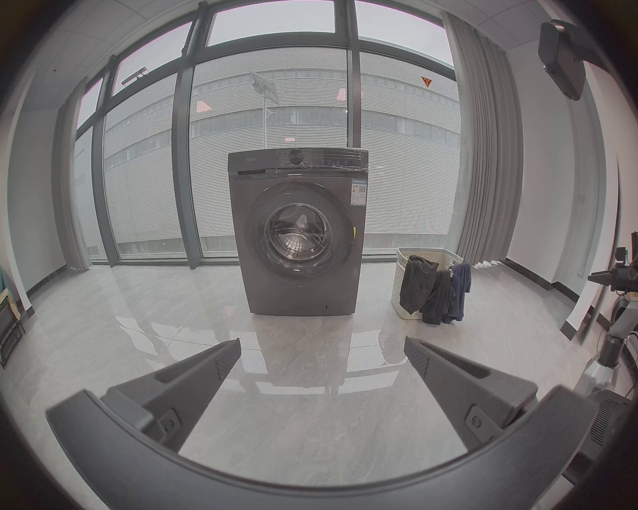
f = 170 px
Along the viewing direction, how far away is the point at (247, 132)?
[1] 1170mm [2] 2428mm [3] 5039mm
1
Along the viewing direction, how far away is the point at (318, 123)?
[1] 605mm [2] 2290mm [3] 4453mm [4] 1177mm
4
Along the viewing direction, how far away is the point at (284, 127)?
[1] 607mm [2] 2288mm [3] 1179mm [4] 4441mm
3
